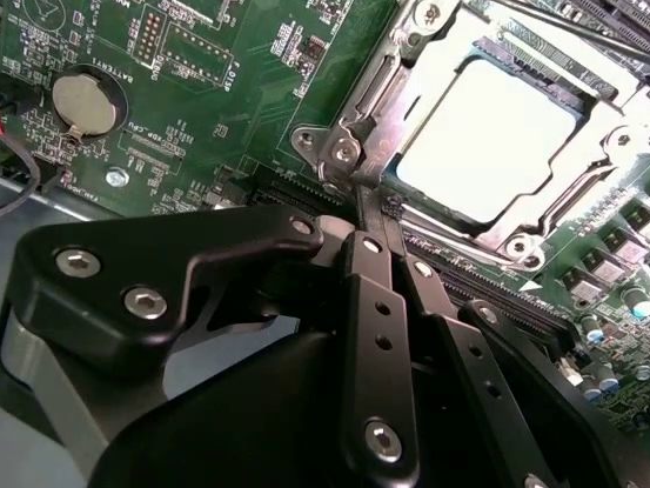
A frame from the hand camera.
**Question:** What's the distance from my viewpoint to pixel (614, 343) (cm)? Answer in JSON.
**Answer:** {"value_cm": 19.2}

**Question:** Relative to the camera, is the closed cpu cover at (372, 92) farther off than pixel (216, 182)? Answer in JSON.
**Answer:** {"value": false}

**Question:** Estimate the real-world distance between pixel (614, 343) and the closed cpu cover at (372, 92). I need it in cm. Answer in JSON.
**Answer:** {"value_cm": 14.9}

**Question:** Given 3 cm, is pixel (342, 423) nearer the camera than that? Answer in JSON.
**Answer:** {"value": false}

